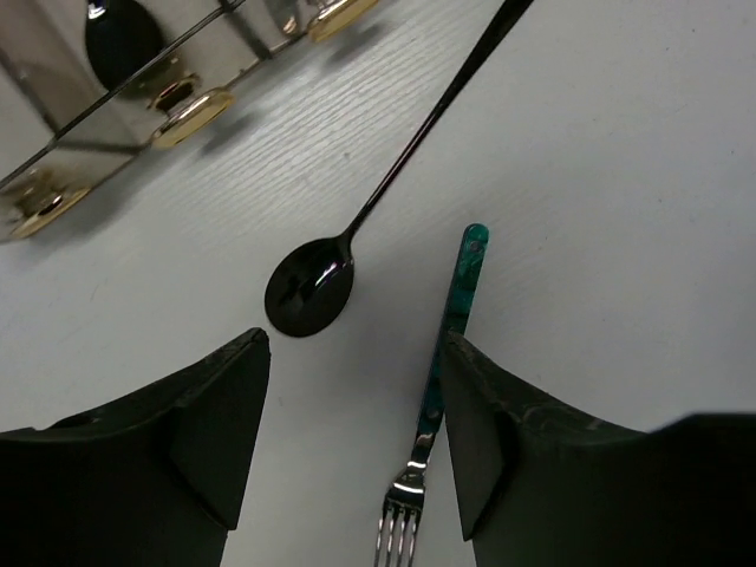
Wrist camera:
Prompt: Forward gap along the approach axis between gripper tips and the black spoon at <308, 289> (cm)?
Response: 6.2 cm more.

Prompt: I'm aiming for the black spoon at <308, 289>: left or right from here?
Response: The black spoon at <308, 289>? left.

